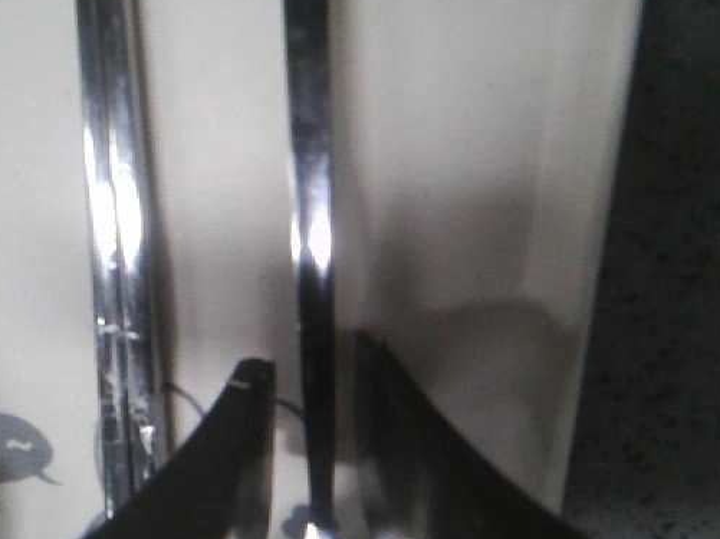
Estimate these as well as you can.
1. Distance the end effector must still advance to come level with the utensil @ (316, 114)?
Depth-wise, along the approach, the utensil @ (316, 114) lies in front of the fingers by 1.6 cm.
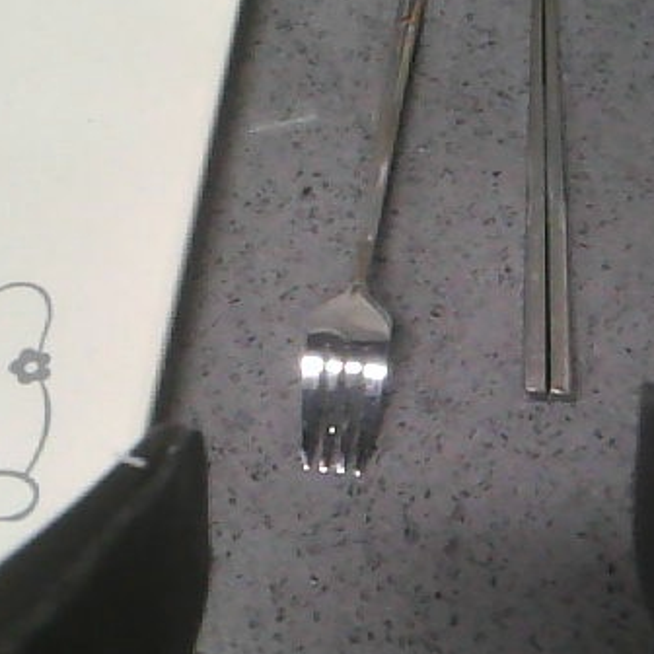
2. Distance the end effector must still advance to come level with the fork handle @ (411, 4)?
Depth-wise, along the approach, the fork handle @ (411, 4) lies in front of the fingers by 26.5 cm.
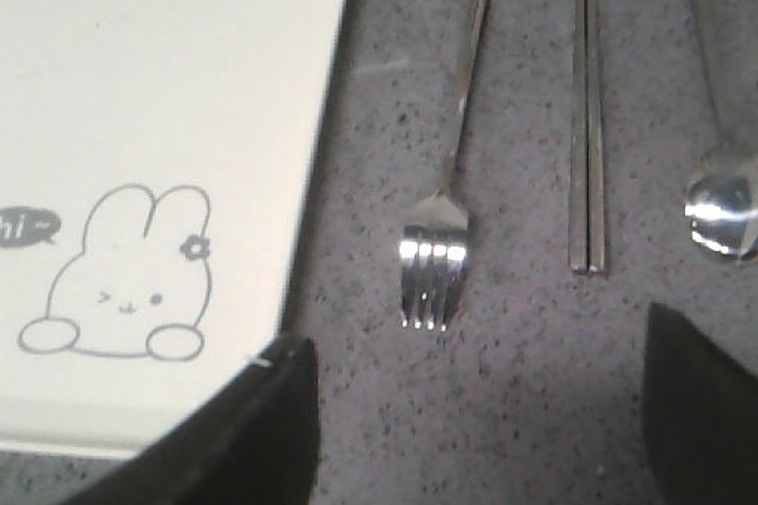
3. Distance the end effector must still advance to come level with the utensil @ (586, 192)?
Depth-wise, along the approach, the utensil @ (586, 192) lies in front of the fingers by 17.5 cm.
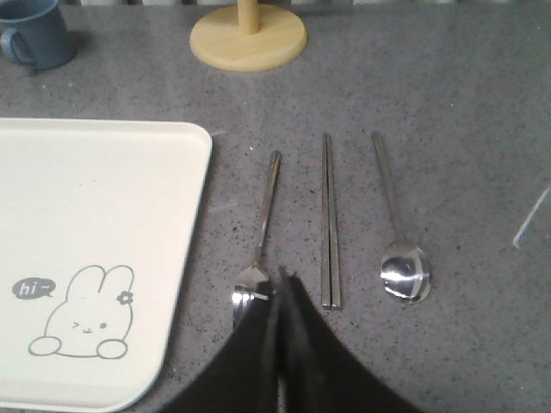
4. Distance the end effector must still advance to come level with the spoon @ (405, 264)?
Depth-wise, along the approach, the spoon @ (405, 264) lies in front of the fingers by 18.9 cm.
